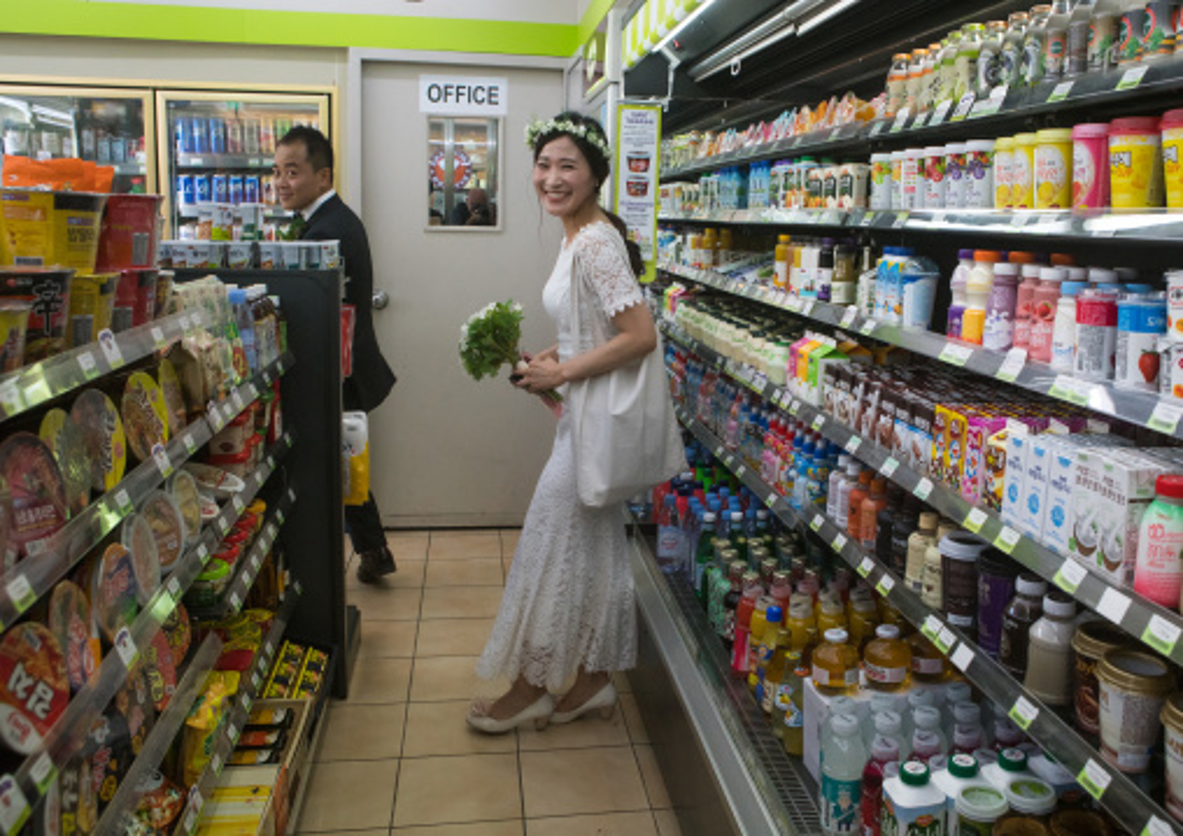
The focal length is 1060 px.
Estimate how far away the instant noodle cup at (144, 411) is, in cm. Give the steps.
Edge pixels: (131, 373), (151, 455)
Actual size ≈ 18.3 cm
Apparent size = sqrt((151 - 131)^2 + (455 - 373)^2) = 84 px
Depth = focal length * actual size / apparent size = 1060 * 18.3 / 84 = 230.9 cm
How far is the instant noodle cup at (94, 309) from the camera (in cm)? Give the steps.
Edge pixels: (92, 273), (85, 344)
Actual size ≈ 12.7 cm
Apparent size = sqrt((92 - 85)^2 + (344 - 273)^2) = 71 px
Depth = focal length * actual size / apparent size = 1060 * 12.7 / 71 = 189.6 cm
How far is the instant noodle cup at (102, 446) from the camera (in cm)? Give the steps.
Edge pixels: (86, 389), (114, 486)
Actual size ≈ 19.6 cm
Apparent size = sqrt((114 - 86)^2 + (486 - 389)^2) = 101 px
Depth = focal length * actual size / apparent size = 1060 * 19.6 / 101 = 205.7 cm
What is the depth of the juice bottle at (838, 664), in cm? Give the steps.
Edge pixels: (835, 627), (835, 694)
Actual size ≈ 17.1 cm
Apparent size = 694 - 627 = 67 px
Depth = focal length * actual size / apparent size = 1060 * 17.1 / 67 = 270.5 cm
